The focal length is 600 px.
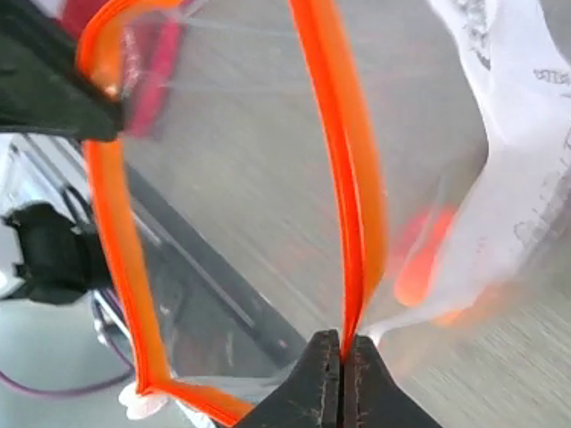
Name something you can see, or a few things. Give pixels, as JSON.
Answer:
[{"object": "zipper", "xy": [352, 182]}]

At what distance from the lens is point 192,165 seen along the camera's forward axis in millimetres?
622

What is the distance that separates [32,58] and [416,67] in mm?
313

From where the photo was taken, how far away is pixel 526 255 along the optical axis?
1.264 ft

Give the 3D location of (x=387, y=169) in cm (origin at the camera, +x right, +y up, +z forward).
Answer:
(8.0, 3.4, 46.2)

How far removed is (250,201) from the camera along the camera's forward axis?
22.24 inches

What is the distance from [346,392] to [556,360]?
322 mm

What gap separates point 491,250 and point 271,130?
235 mm

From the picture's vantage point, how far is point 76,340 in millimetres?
768

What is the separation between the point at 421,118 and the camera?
444 millimetres

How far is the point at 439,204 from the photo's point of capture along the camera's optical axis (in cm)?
43.1

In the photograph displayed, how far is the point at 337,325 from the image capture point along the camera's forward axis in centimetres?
49.4

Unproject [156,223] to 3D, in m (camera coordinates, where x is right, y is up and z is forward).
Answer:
(-0.137, -0.011, 0.664)

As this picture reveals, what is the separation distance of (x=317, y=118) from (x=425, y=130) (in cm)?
10.5

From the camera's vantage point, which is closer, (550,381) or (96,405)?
(550,381)

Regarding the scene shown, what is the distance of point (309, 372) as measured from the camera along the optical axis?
0.109 metres

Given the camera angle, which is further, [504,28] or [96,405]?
[96,405]

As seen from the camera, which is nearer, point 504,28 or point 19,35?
point 19,35
